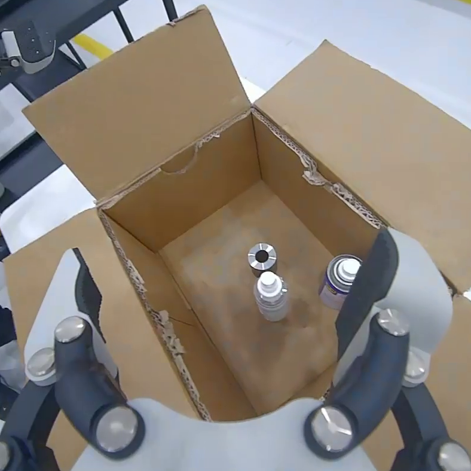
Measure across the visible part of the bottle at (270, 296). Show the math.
True span ≈ 3.6 cm
Opposite edges: (254, 296), (288, 296)
Span in pixels = 288 − 254 = 34 px
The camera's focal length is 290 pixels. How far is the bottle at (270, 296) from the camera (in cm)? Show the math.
Depth = focal length × true span / span in pixels = 290 × 3.6 / 34 = 30.7 cm
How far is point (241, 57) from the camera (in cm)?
158.5
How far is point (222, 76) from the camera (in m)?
0.346
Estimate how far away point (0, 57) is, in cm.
28.6
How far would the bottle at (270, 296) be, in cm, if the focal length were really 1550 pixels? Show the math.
Depth = focal length × true span / span in pixels = 1550 × 3.6 / 34 = 164.1 cm
